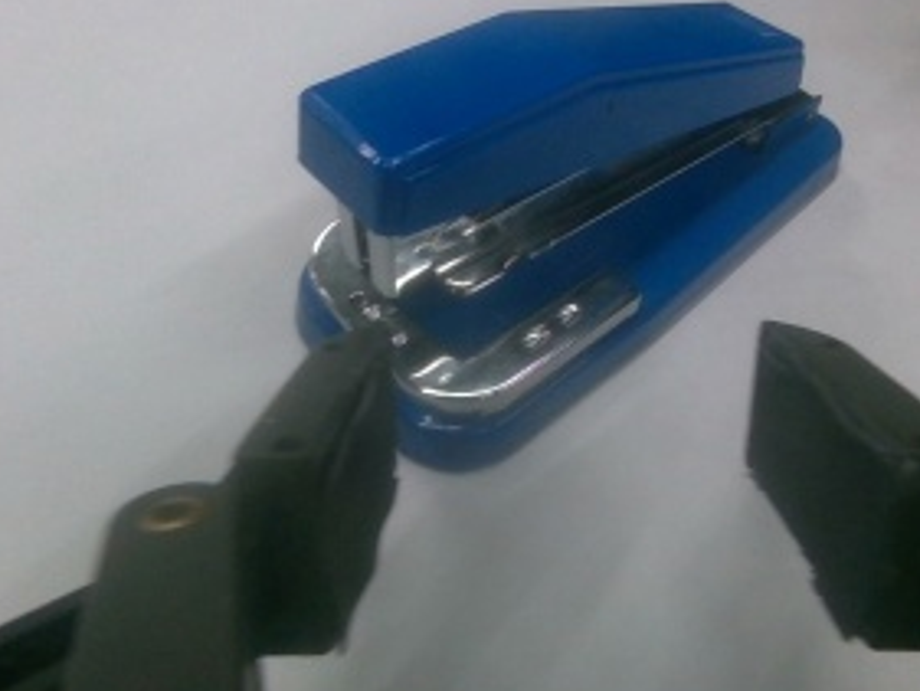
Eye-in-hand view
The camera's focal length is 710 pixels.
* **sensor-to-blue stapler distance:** 4 inches
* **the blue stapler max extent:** 4 inches
